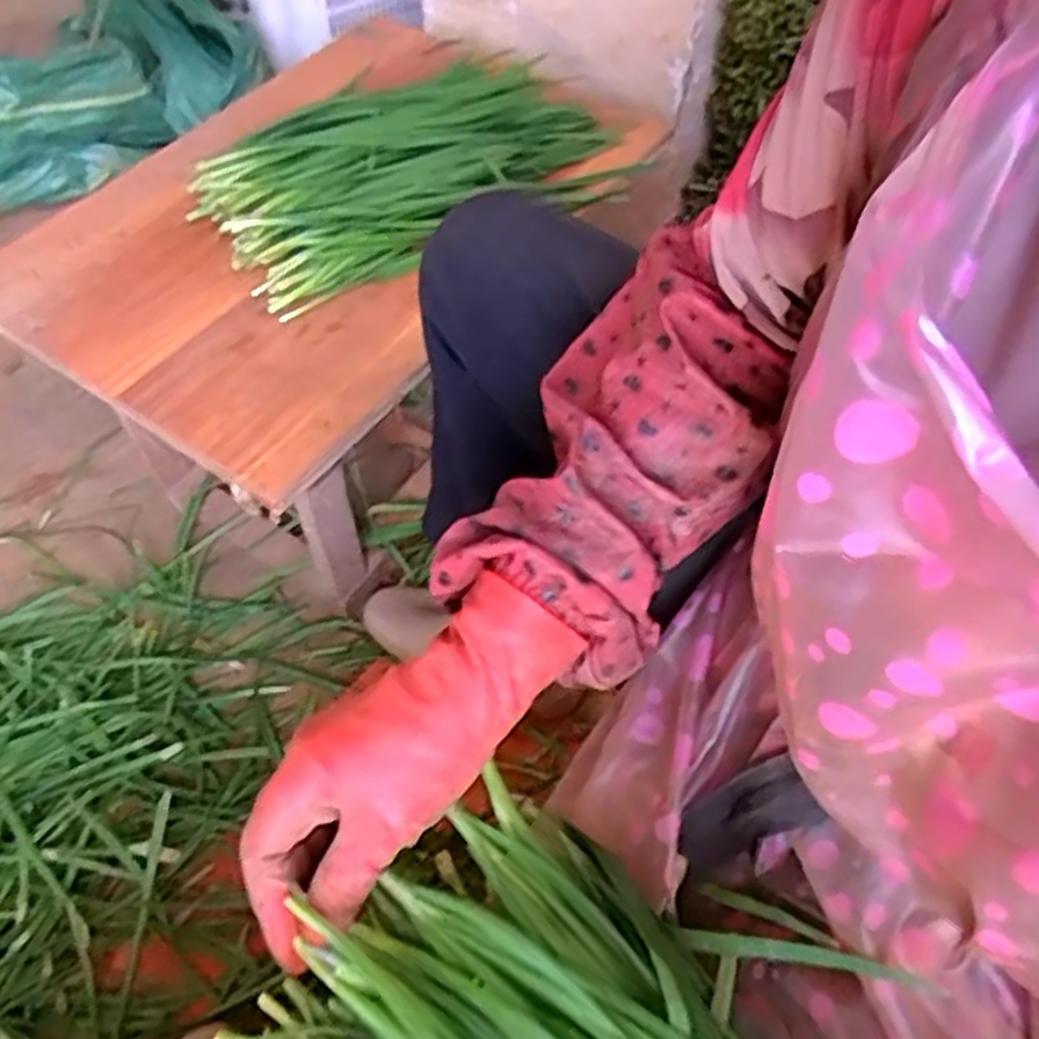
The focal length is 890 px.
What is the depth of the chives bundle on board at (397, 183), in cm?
79.1
